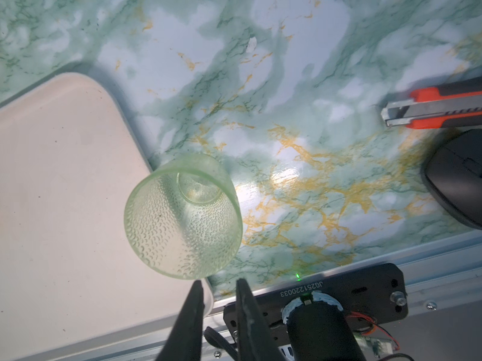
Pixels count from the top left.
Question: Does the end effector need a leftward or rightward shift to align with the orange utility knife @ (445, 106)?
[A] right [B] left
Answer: A

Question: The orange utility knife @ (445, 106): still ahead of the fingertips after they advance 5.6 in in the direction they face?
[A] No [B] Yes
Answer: A

